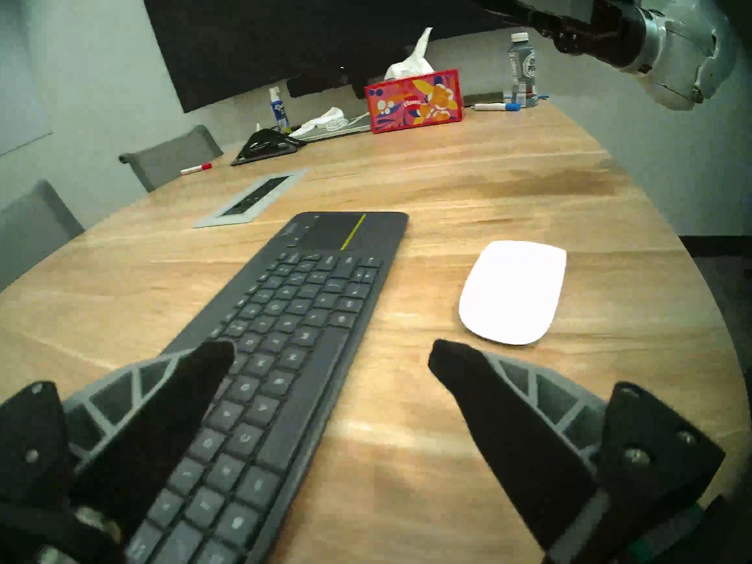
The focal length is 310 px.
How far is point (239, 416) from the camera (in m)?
0.161
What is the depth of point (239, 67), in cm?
120.2
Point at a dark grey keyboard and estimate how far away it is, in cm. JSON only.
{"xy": [282, 325], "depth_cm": 21.7}
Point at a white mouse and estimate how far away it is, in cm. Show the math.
Pixel: (512, 290)
Edges: (466, 280), (558, 301)
Apparent span = sqrt((558 - 466)**2 + (301 - 280)**2) = 94 px
Real span ~ 6.1 cm
Distance = focal length * real span / apparent span = 310 * 6.1 / 94 = 20.1 cm
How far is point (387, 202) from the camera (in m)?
0.403
